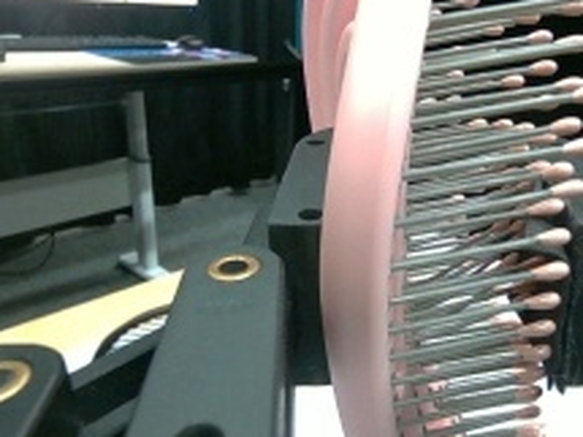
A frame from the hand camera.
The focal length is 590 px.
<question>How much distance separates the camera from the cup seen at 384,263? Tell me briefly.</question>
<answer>I can't spot any cup.</answer>
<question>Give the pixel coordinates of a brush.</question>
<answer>389,213</answer>
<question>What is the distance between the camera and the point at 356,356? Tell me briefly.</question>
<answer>Maybe 0.077 m.</answer>
